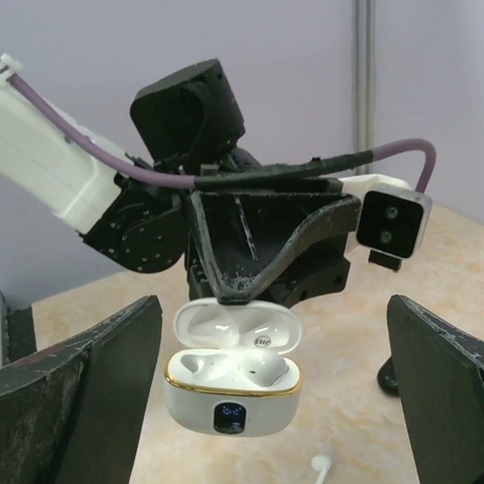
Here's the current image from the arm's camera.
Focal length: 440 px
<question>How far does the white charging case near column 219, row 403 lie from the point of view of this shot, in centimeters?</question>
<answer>16.1</answer>
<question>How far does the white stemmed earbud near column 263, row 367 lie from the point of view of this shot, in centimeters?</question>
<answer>16.9</answer>
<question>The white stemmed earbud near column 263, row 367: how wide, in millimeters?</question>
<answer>16</answer>
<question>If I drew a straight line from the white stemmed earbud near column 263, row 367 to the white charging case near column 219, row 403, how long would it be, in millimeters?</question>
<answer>21</answer>
